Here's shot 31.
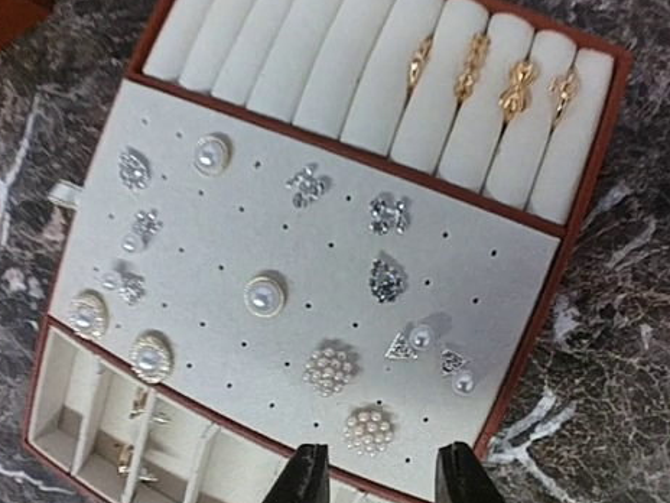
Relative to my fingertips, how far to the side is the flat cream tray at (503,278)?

1.3 inches right

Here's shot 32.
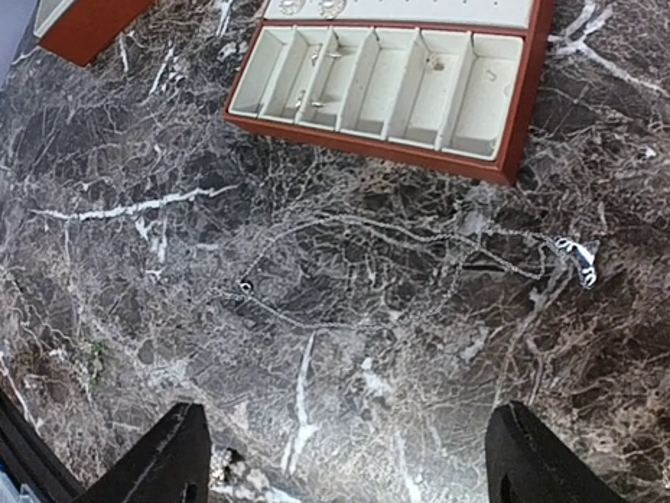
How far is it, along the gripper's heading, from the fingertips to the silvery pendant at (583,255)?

approx. 3.2 inches

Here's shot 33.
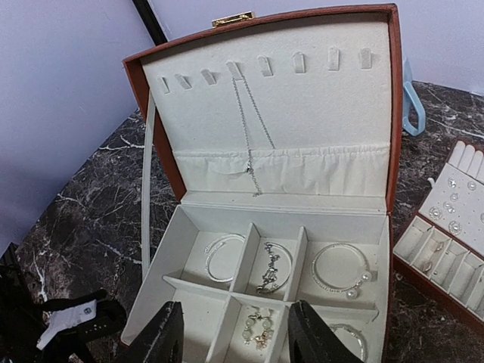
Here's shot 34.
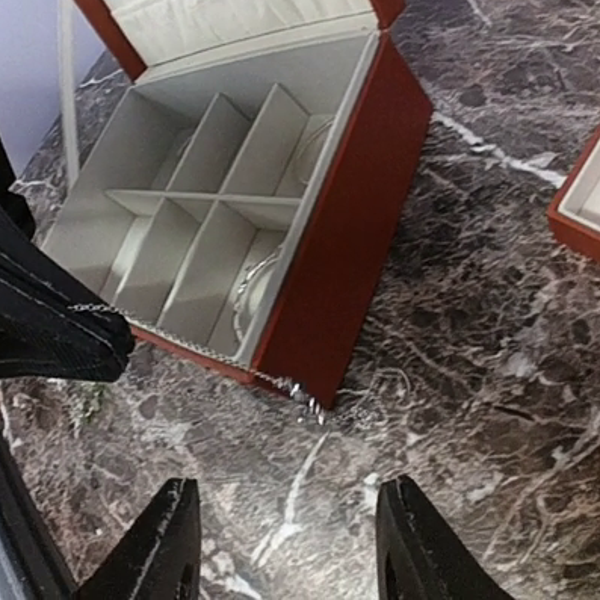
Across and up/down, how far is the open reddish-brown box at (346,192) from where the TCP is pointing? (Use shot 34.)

1.0 inches right, then 0.4 inches up

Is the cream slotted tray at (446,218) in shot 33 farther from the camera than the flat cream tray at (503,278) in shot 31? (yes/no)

yes

